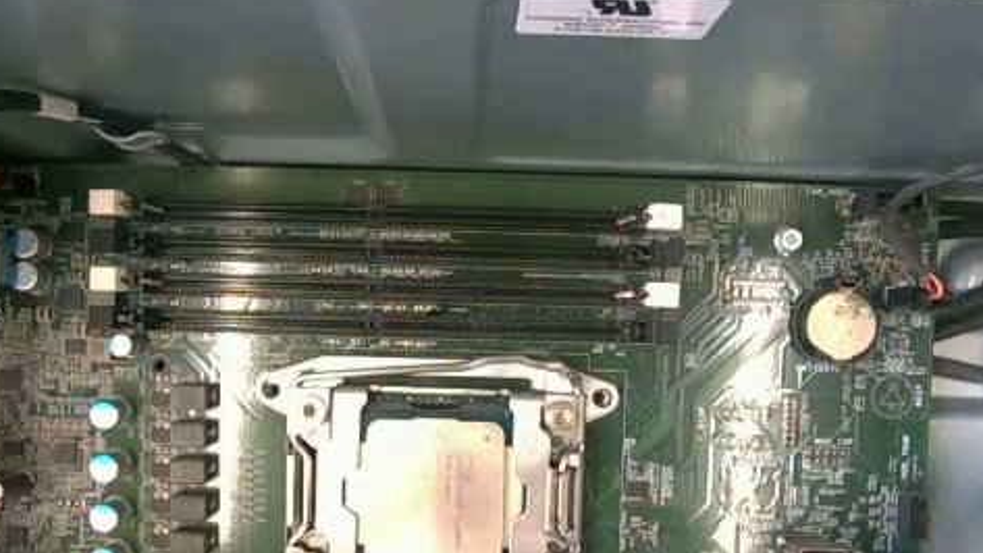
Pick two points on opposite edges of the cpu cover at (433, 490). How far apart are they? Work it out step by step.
Real size ≈ 8.3 cm
Edges: (285, 487), (583, 494)
Size in pixels = sqrt((583 - 285)^2 + (494 - 487)^2) = 298 px
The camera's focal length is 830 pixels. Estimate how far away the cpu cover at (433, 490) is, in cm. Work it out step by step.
Distance = focal length * real size / size in pixels = 830 * 8.3 / 298 = 23.1 cm
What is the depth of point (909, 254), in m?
0.22
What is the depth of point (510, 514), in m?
0.23
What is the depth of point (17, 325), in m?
0.23
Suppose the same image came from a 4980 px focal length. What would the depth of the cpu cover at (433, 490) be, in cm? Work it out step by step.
Distance = focal length * real size / size in pixels = 4980 * 8.3 / 298 = 138.7 cm
